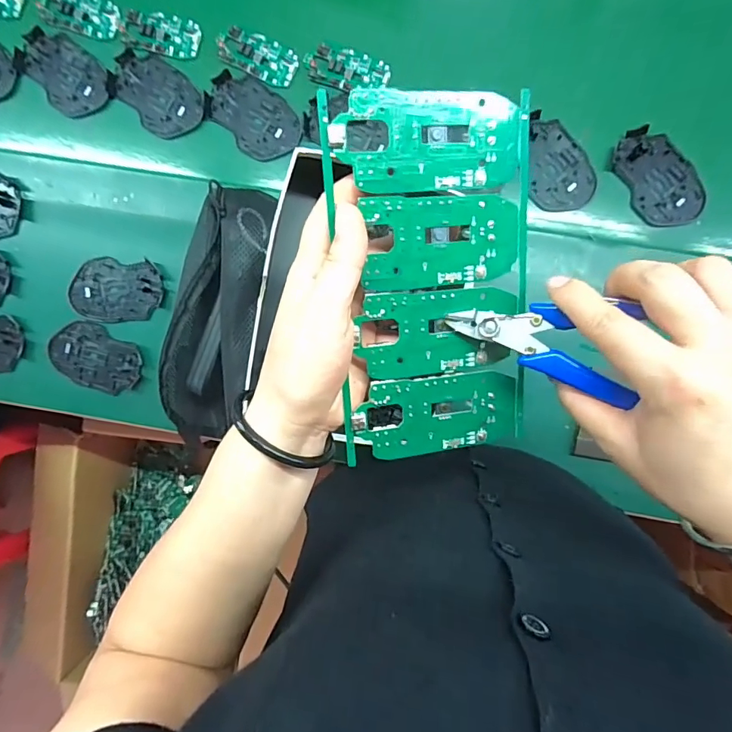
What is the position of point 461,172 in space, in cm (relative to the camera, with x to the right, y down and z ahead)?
(4.9, -10.0, 24.1)

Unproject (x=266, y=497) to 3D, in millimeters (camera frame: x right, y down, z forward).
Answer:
(-54, 72, 253)

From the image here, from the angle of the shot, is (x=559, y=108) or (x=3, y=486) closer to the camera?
(x=559, y=108)

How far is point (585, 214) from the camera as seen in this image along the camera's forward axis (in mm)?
518

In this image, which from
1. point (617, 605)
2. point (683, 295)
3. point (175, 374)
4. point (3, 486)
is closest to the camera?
point (683, 295)

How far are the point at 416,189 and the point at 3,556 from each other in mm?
1203

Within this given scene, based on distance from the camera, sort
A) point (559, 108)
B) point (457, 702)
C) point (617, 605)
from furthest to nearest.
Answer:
point (559, 108)
point (617, 605)
point (457, 702)

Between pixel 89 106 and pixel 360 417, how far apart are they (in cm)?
54.6

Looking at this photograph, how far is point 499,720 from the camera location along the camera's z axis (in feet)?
0.521

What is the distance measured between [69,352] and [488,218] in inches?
21.01

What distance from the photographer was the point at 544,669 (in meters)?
0.173

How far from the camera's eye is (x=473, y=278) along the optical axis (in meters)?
0.255

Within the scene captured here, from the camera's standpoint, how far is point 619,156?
19.99 inches

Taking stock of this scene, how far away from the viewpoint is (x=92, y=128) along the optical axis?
0.553m

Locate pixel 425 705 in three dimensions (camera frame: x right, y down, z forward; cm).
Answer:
(2.1, 11.8, 16.2)

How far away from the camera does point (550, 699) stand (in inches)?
6.48

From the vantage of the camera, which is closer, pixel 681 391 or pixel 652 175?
pixel 681 391

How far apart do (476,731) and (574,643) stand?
5.4 cm

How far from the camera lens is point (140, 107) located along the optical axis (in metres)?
0.547

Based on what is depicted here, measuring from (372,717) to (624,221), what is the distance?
1.743ft

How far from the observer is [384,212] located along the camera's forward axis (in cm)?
23.7

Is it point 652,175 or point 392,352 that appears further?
point 652,175

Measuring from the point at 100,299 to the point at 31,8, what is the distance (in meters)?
0.346
